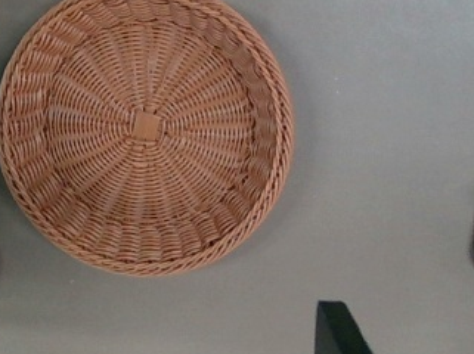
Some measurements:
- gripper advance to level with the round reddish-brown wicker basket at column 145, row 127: 17.1 in
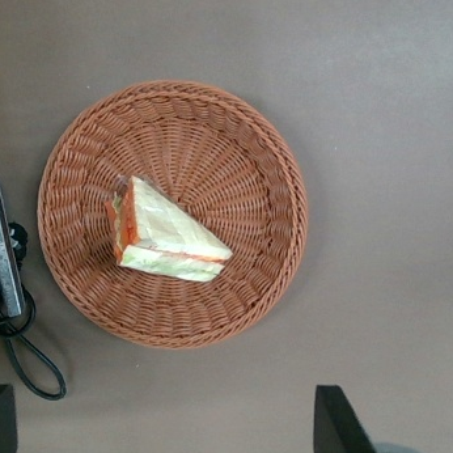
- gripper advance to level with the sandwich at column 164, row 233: 13.5 in
